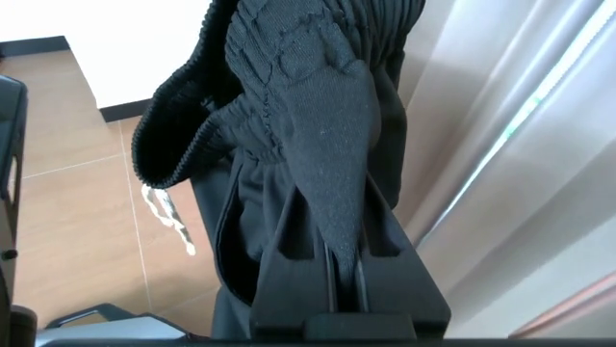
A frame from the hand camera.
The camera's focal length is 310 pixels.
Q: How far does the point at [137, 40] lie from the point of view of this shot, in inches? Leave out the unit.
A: 53.3
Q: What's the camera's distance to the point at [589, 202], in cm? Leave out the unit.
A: 47.7
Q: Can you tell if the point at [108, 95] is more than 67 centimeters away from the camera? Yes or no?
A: yes
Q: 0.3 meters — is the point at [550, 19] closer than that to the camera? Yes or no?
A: no
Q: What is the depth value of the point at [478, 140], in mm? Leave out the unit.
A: 614
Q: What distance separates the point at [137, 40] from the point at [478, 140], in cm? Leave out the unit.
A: 142.5
